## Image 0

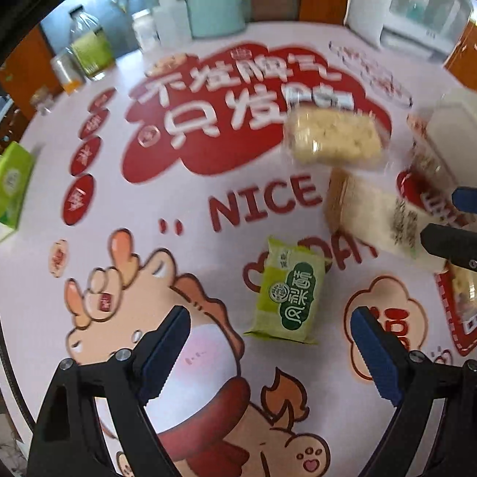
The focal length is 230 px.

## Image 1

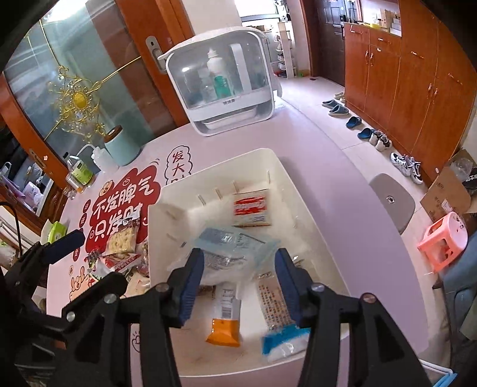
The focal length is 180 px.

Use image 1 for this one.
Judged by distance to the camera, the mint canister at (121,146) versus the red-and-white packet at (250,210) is farther.
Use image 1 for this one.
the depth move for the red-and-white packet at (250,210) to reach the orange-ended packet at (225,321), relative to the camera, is closer
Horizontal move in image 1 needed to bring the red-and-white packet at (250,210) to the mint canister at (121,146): left.
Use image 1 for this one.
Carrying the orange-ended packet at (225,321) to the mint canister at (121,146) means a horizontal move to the left in the frame.
